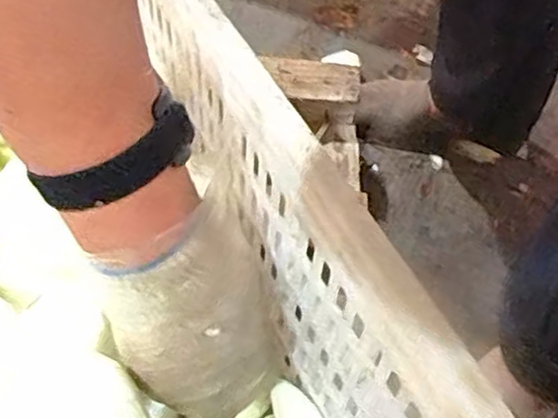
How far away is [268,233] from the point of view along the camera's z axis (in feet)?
1.389

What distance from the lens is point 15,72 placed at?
10.28 inches

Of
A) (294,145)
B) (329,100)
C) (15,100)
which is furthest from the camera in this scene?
(329,100)

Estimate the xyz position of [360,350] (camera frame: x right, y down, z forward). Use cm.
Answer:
(4.2, 7.2, 35.2)

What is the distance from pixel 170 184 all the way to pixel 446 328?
0.142 m

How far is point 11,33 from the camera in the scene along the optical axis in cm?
24.9

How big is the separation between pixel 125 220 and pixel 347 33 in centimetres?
77.5

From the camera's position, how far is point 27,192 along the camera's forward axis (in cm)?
47.9

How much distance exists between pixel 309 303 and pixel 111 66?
190mm

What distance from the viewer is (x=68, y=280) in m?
0.465

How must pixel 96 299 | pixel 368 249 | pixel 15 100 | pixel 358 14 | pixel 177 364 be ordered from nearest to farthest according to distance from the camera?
pixel 15 100, pixel 368 249, pixel 177 364, pixel 96 299, pixel 358 14

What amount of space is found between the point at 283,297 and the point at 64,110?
0.214 meters

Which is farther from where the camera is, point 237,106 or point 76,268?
point 76,268

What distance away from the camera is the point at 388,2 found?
1.077 metres

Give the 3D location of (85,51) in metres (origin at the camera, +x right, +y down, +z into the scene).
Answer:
(-0.077, -0.063, 0.266)

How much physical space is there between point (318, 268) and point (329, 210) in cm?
5.1

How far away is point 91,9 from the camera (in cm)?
26.0

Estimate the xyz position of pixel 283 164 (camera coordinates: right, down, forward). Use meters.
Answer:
(0.003, -0.024, 0.357)

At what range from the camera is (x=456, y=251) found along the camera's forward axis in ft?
2.685

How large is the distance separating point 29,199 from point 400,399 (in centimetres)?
29.6

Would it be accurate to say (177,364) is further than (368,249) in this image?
Yes

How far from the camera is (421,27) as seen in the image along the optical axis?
105.6cm

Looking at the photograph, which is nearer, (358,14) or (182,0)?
(182,0)
